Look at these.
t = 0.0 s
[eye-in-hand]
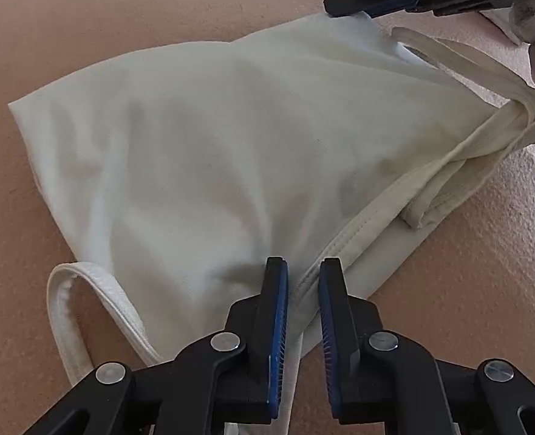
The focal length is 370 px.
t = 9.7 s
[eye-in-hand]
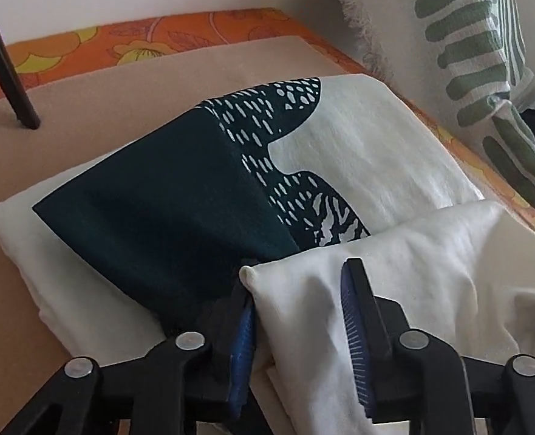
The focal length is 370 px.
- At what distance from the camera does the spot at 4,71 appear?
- 7.0 inches.
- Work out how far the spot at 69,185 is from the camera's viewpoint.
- 5.4 inches.
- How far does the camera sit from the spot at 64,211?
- 5.2 inches.
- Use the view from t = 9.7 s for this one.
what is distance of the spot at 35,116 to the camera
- 8.4 inches.
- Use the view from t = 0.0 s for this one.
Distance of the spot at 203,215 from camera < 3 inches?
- No.
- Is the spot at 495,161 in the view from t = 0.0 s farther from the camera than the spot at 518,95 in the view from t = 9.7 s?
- No.
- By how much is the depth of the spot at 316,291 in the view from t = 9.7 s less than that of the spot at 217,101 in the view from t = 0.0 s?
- 1.7 inches.
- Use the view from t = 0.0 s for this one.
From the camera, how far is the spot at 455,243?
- 6.1 inches.
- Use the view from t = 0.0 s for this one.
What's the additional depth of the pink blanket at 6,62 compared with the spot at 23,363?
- 2.5 inches.
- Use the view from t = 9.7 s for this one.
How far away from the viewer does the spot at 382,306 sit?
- 3.7 inches.
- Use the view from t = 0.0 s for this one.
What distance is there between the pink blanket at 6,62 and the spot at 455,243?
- 10.9 inches.
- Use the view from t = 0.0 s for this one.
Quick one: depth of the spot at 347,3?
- 7.4 inches.
